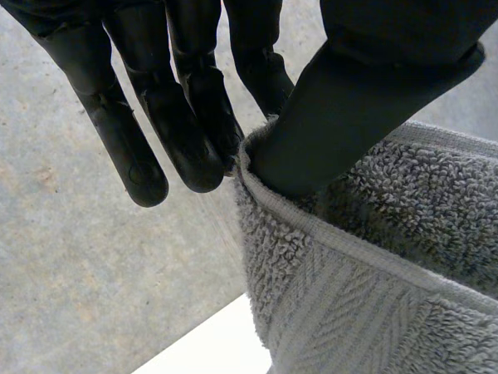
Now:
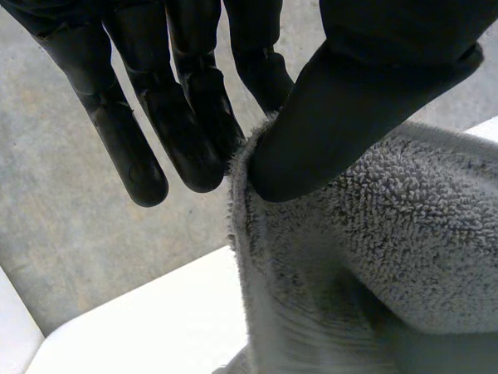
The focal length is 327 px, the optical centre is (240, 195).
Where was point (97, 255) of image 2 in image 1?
[47, 370]
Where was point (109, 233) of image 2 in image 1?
[59, 343]
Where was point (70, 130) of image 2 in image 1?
[8, 240]
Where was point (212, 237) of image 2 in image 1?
[174, 326]
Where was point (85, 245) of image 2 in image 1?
[33, 361]
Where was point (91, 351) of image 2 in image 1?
out of view
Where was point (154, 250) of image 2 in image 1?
[112, 352]
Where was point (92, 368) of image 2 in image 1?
out of view
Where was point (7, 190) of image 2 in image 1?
out of view
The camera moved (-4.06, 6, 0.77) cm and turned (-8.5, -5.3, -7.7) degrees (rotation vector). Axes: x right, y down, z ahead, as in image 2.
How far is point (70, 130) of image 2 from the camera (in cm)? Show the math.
Match in image 1: (8, 240)
Lens distortion: small
Corrected for the turn = (8, 240) rotated by (8.5, 5.3, 7.7) degrees = (51, 163)
Shift in y = 163 − 130 = 33 px
Pixels from centre = 163 − 195 = -32 px
Depth = (focal length × move down − pixels from centre × move ahead) / shift = (327 × 6 − (-32) × 0.77) / 33 = (1962 − (-24.64)) / 33 = 1986.64 / 33 = 60.2 cm
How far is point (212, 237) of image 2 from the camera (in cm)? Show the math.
Match in image 1: (174, 326)
Lens distortion: small
Corrected for the turn = (174, 326) rotated by (8.5, 5.3, 7.7) degrees = (194, 264)
Shift in y = 264 − 237 = 27 px
Pixels from centre = 264 − 195 = 69 px
Depth = (focal length × move down − pixels from centre × move ahead) / shift = (327 × 6 − 69 × 0.77) / 27 = (1962 − 53.13) / 27 = 1908.87 / 27 = 70.7 cm
